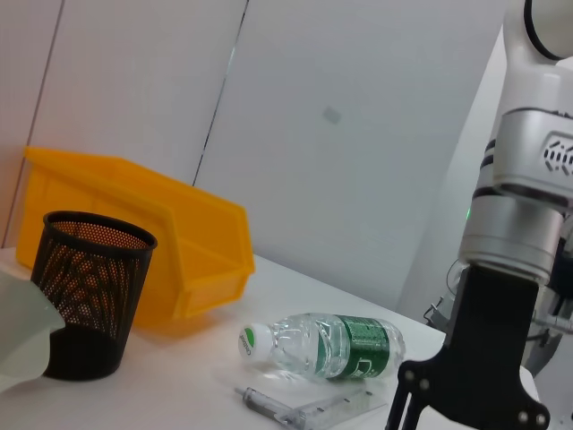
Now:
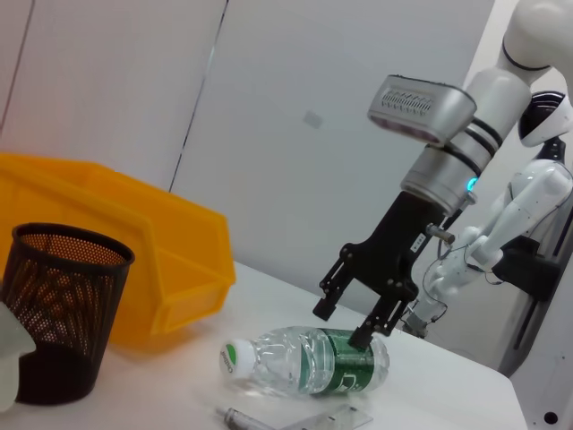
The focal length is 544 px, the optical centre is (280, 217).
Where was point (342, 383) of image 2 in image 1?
[358, 368]
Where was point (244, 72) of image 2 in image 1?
[264, 69]
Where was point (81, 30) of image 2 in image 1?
[107, 30]
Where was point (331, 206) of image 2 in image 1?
[350, 200]
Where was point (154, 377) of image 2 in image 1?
[176, 359]
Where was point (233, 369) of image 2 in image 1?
[251, 352]
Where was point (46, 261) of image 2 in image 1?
[74, 244]
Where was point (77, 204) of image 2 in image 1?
[103, 195]
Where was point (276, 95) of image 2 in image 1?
[295, 92]
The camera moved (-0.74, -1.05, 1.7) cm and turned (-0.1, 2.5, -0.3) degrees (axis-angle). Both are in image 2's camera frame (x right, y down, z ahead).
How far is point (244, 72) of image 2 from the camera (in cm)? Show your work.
In image 1: (264, 69)
Lens distortion: small
Corrected for the turn = (264, 69) rotated by (0.1, -2.5, 0.3) degrees = (241, 68)
Shift in y = 68 - 72 = -4 px, too small to triangulate
Depth ≈ 89.4 cm
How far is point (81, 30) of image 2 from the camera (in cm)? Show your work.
In image 1: (107, 30)
Lens distortion: small
Corrected for the turn = (107, 30) rotated by (0.1, -2.5, 0.3) degrees = (81, 25)
Shift in y = 25 - 30 = -5 px, too small to triangulate
Depth ≈ 58.6 cm
